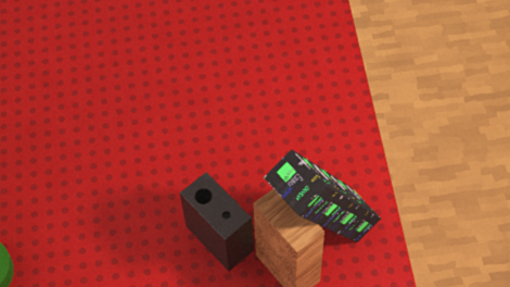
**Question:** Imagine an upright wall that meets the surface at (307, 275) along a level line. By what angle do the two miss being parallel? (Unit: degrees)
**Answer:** approximately 0 degrees

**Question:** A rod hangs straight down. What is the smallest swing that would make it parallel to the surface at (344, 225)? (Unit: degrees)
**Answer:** approximately 0 degrees

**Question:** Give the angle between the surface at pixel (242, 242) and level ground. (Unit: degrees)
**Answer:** approximately 90 degrees

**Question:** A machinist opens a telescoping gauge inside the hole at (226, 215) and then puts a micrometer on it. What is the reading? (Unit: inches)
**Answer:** approximately 0.3 inches

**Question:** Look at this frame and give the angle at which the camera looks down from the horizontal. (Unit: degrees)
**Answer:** approximately 61 degrees

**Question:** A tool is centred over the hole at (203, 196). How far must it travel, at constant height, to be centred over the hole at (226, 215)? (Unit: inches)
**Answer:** approximately 1.1 inches

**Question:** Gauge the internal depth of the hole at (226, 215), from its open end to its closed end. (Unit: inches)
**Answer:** approximately 0.2 inches

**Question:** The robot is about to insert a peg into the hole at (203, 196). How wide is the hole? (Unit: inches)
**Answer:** approximately 0.6 inches

